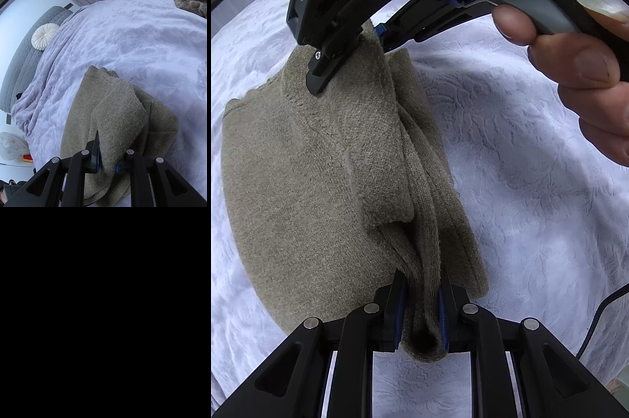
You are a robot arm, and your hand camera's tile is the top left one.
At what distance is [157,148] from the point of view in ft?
0.35

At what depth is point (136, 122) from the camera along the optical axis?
0.09 metres

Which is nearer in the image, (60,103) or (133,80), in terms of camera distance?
(133,80)

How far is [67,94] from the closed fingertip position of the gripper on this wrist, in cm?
28.8

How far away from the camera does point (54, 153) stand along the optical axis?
32.5cm

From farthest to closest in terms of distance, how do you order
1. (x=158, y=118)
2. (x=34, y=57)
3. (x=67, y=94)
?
(x=34, y=57) → (x=67, y=94) → (x=158, y=118)

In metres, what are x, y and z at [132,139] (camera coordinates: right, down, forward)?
(0.027, 0.034, 0.087)

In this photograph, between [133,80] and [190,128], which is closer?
[190,128]

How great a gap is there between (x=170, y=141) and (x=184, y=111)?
48 mm

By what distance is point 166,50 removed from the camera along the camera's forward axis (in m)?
0.15

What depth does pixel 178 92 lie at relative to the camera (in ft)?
0.37

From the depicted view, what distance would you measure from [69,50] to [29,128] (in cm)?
63.5

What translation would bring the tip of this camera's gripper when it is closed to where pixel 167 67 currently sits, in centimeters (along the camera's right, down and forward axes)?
(10.1, -10.5, 0.5)

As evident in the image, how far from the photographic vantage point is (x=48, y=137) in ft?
1.27

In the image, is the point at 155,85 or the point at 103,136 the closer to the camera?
the point at 103,136

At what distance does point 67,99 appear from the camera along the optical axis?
1.126 ft

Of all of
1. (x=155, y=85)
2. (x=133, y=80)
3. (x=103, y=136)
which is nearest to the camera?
(x=103, y=136)

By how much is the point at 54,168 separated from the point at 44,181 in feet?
0.05

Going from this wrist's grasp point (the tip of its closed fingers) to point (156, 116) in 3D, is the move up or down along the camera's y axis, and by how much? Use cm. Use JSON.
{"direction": "up", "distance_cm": 2.6}

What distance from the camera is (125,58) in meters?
0.20

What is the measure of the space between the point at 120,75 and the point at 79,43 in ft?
1.30

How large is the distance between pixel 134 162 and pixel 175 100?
111 mm

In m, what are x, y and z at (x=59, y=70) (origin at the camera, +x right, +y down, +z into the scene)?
(-0.244, -0.189, 0.490)

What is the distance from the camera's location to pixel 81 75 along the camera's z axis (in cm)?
30.4

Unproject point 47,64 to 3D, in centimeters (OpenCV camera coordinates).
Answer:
(-42.4, -29.8, 61.7)

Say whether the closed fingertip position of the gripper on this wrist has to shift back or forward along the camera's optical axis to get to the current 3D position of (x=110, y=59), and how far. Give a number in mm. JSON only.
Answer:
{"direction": "forward", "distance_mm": 109}
